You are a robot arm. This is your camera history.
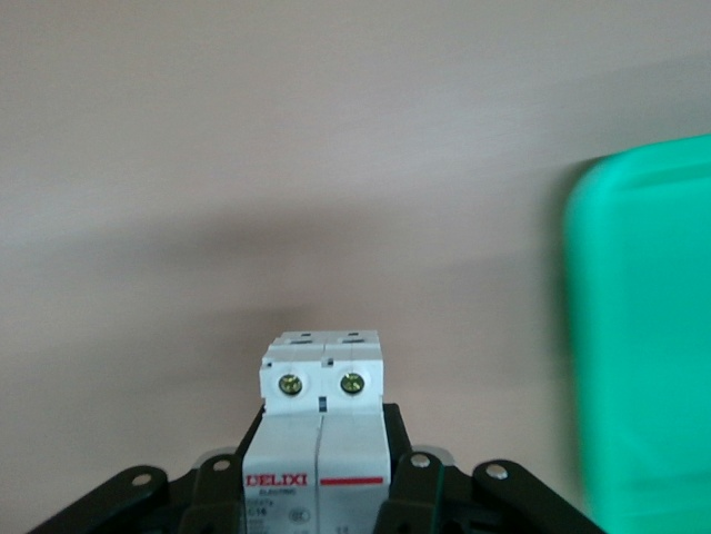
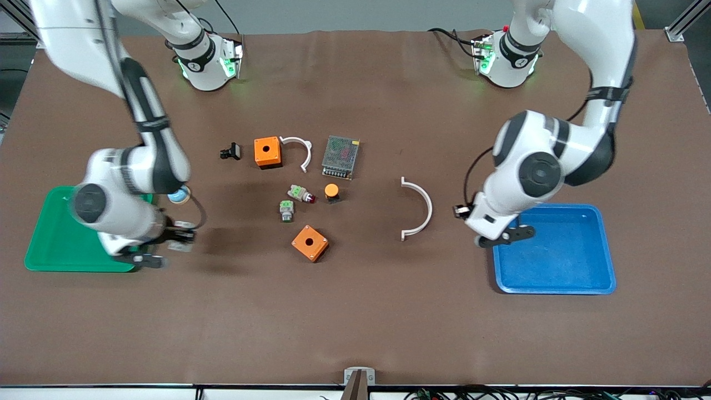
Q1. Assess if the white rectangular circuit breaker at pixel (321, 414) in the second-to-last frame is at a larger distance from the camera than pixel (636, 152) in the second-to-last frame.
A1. Nope

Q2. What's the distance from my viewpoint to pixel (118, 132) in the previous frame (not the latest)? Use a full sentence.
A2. Pixel (118, 132) in the previous frame (not the latest) has a depth from the camera of 9.3 inches.

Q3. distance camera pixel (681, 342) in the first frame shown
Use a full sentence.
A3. Pixel (681, 342) in the first frame shown appears at a camera distance of 10.4 inches.

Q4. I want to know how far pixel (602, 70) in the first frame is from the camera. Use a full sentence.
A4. The distance between the camera and pixel (602, 70) in the first frame comes out to 9.3 inches.

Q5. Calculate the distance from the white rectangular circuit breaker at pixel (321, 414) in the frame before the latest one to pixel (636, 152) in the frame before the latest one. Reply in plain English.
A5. Straight-line distance, the white rectangular circuit breaker at pixel (321, 414) in the frame before the latest one to pixel (636, 152) in the frame before the latest one: 8.1 inches.

